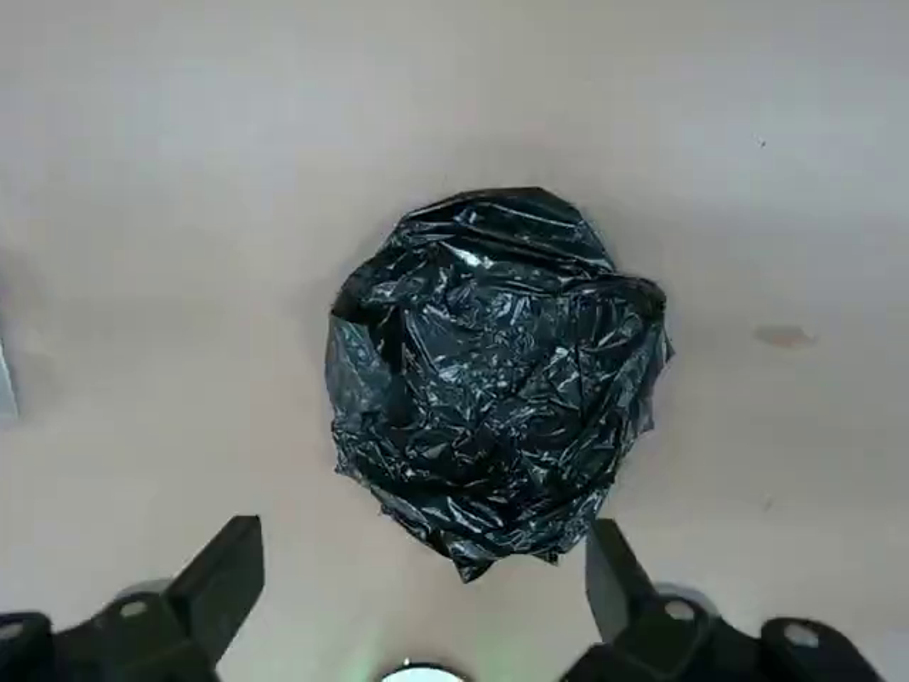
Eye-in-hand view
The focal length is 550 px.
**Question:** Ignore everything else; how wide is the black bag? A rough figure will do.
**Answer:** About 0.33 m, judging by the image.

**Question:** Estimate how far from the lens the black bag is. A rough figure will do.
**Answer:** Approximately 0.57 m.

